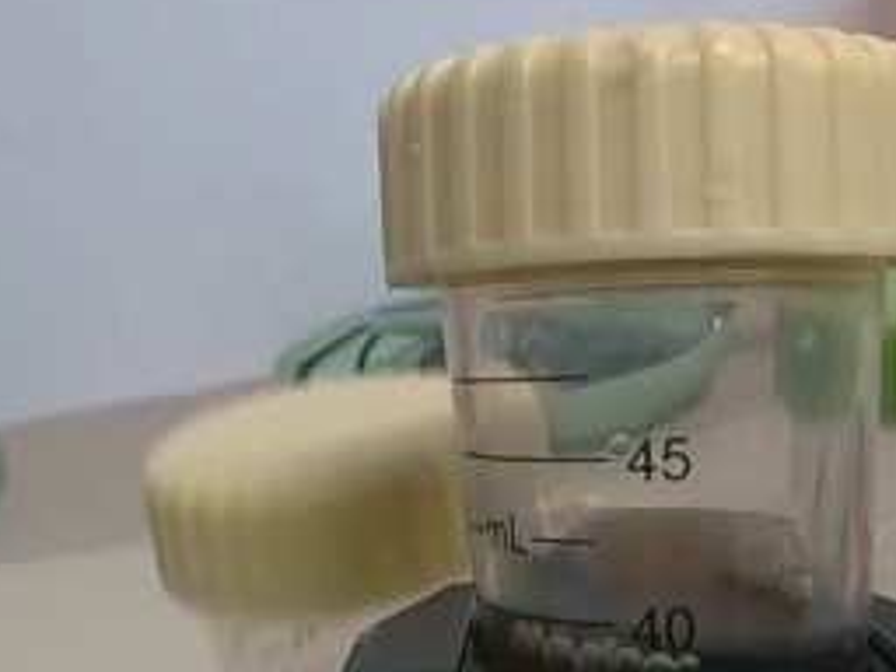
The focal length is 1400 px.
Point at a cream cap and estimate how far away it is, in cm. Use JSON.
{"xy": [691, 141], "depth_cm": 7.0}
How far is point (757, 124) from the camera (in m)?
0.07
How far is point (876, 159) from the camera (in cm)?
7.5
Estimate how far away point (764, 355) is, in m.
0.08
